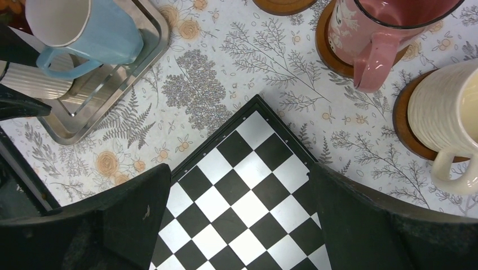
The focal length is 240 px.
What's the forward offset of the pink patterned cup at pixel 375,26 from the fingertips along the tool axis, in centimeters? Around 10.4 centimeters to go.
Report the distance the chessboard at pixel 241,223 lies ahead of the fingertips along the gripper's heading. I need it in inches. 1.4 inches in the pointing direction.
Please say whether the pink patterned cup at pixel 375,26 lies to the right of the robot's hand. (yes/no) Yes.
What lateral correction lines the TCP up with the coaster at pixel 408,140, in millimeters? Around 199 millimeters to the right.
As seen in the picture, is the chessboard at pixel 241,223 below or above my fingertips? The chessboard at pixel 241,223 appears below the fingertips in the picture.
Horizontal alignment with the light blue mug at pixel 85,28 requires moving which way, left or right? Should be left.
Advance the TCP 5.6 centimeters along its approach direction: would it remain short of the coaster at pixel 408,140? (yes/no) Yes.
